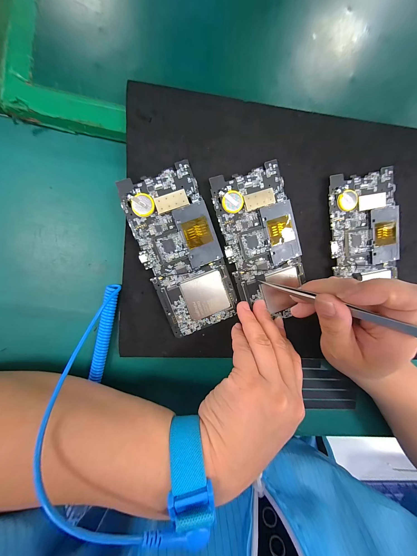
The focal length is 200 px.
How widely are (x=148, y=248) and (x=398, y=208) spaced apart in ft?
0.84

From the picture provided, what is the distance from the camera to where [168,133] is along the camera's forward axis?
0.18 metres

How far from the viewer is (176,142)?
0.609ft

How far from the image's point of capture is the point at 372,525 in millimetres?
163

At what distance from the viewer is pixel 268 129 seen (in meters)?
0.19

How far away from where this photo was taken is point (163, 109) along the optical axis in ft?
0.59

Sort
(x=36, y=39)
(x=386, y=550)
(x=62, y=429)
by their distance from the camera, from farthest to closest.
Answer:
(x=36, y=39) > (x=386, y=550) > (x=62, y=429)

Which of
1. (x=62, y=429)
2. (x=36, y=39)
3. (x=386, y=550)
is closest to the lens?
(x=62, y=429)

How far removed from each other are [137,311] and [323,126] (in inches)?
10.04

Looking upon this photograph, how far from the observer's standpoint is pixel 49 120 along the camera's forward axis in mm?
182

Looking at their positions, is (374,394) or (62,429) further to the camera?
(374,394)

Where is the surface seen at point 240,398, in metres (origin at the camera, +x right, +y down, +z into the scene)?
(0.022, 0.083, 0.139)

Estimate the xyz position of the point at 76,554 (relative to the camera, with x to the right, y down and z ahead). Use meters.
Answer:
(-0.087, 0.181, 0.133)

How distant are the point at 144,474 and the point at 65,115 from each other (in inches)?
11.11

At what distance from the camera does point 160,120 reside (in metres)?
0.18

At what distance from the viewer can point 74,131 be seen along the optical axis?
193 millimetres

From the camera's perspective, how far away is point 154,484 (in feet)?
0.40

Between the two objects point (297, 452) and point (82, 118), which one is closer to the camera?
point (82, 118)

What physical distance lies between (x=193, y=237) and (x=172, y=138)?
0.09 m

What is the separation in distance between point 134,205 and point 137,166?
36 millimetres

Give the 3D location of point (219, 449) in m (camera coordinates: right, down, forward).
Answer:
(0.007, 0.110, 0.129)

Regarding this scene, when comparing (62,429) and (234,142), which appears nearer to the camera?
(62,429)

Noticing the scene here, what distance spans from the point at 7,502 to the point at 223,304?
19.3 centimetres
